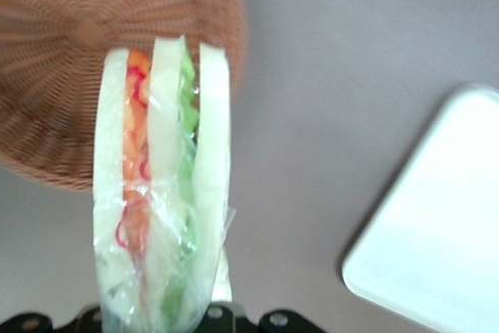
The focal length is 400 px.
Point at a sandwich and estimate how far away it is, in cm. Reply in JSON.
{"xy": [162, 203], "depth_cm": 11.9}
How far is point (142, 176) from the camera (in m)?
0.121
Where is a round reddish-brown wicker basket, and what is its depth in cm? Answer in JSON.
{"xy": [26, 28], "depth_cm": 38.9}
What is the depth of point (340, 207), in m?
0.442
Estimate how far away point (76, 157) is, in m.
0.402
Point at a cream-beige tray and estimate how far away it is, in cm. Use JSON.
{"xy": [466, 223], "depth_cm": 44.0}
